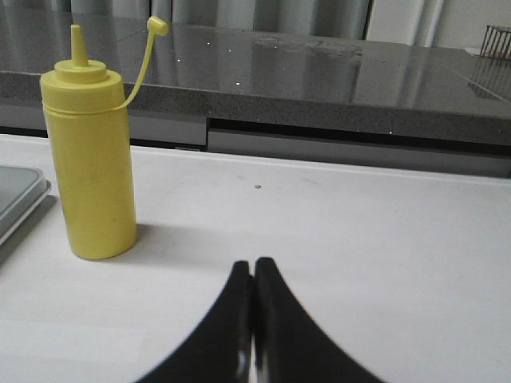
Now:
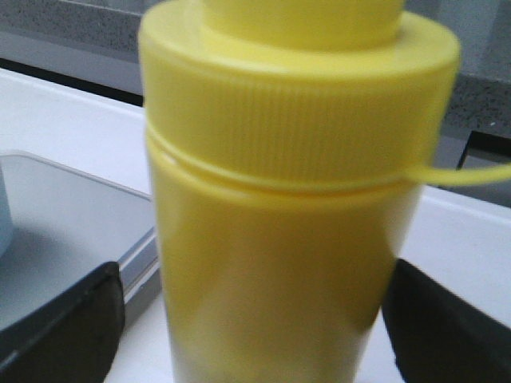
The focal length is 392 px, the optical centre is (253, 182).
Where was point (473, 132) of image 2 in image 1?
[208, 118]
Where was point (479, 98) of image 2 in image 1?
[201, 101]
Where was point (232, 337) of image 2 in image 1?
[81, 167]
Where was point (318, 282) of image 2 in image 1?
[100, 142]
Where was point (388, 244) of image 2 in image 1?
[121, 135]
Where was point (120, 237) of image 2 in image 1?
[18, 185]
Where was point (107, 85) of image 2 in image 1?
out of view
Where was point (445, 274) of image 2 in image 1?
[196, 184]
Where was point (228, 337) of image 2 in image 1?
[79, 167]
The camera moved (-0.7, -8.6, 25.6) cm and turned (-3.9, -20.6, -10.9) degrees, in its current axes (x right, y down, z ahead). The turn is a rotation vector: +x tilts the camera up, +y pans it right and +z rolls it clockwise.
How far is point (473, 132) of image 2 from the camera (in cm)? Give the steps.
Match in image 1: (208, 118)
Lens distortion: small
Without the rotation = (208, 118) rotated by (3.9, 20.6, 10.9) degrees = (367, 94)
Parallax in x = 367 − 473 = -106 px
Pixels from centre = 367 − 253 = 114 px
Depth = (focal length × move right − pixels from centre × move ahead) / parallax = (392 × (-0.7) − 114 × 25.6) / (-106) = (-274.4 − 2918.4) / (-106) = -3192.8 / (-106) = 30.1 cm
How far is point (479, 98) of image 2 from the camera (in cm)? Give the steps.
Match in image 1: (201, 101)
Lens distortion: small
Without the rotation = (201, 101) rotated by (3.9, 20.6, 10.9) degrees = (363, 75)
Parallax in x = 363 − 479 = -116 px
Pixels from centre = 363 − 253 = 110 px
Depth = (focal length × move right − pixels from centre × move ahead) / parallax = (392 × (-0.7) − 110 × 25.6) / (-116) = (-274.4 − 2816) / (-116) = -3090.4 / (-116) = 26.6 cm
